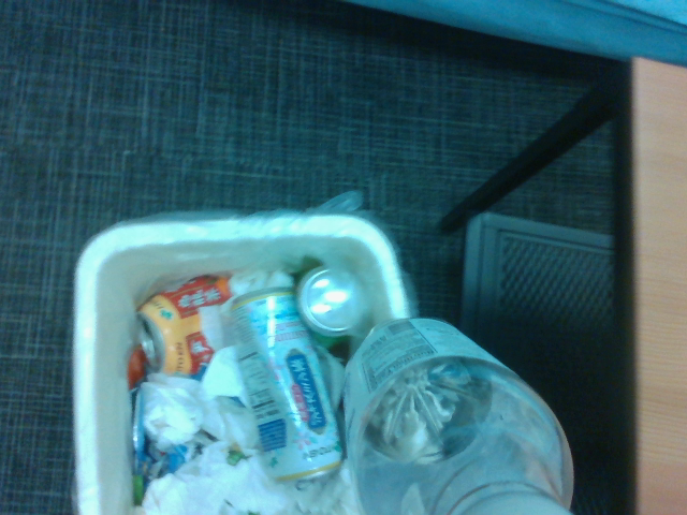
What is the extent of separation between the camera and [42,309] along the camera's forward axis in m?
0.67

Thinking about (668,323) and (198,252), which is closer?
(668,323)

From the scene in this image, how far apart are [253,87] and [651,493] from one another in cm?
57.3

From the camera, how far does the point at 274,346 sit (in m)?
0.51

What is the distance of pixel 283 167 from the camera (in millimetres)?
740

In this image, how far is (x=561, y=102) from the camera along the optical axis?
0.81 m

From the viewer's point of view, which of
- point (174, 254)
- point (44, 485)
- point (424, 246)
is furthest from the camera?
point (424, 246)

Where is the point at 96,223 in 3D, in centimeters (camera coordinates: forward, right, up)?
(69.6, -26.4, 2.9)

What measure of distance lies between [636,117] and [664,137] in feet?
0.07

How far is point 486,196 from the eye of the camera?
674mm

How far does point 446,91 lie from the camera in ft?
2.59

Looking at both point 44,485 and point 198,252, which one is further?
point 44,485

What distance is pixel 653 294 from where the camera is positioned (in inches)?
15.31

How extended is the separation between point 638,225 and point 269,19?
1.721ft

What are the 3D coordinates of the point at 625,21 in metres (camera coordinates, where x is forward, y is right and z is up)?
(0.665, 0.283, 0.232)

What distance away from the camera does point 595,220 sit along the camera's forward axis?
80.4 centimetres

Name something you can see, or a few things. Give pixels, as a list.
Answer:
- bin [98,322]
- bottle [457,424]

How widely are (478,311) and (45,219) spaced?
0.47 metres
